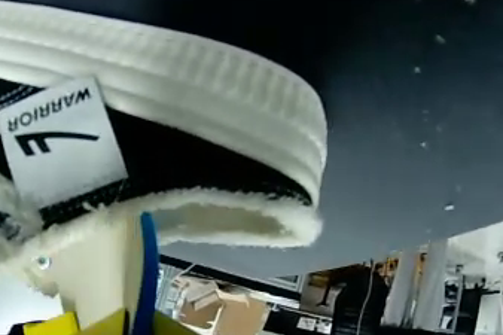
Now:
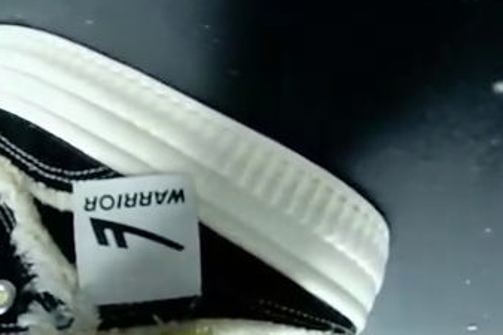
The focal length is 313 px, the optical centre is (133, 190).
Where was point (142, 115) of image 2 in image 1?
[49, 37]
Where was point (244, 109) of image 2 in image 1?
[138, 8]
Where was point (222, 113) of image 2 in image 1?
[121, 20]
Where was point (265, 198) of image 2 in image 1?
[172, 76]
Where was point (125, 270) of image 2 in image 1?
[54, 171]
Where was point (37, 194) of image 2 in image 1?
out of view
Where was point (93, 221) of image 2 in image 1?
[17, 137]
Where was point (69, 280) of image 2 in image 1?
[10, 194]
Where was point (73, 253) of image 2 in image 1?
[8, 170]
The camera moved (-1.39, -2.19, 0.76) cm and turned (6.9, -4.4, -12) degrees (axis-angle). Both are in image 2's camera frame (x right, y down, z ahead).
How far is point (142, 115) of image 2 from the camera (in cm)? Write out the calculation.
In image 1: (49, 37)
Lens distortion: too large to triangulate
Depth ≈ 9.7 cm
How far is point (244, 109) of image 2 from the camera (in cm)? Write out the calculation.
In image 1: (138, 8)
Lens distortion: too large to triangulate
Depth ≈ 8.9 cm
